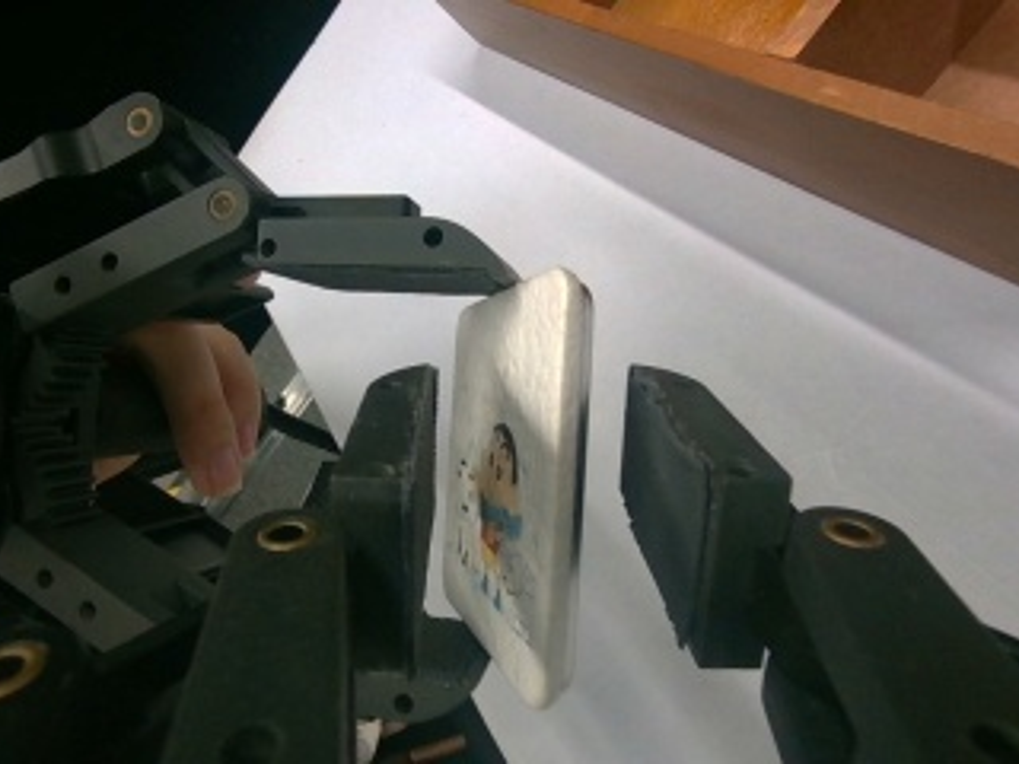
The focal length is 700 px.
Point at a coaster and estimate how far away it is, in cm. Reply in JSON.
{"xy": [523, 329], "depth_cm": 9.9}
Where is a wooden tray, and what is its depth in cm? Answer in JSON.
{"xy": [947, 113], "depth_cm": 11.9}
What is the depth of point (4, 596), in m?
0.129
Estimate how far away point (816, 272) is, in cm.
17.8
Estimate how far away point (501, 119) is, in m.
0.288
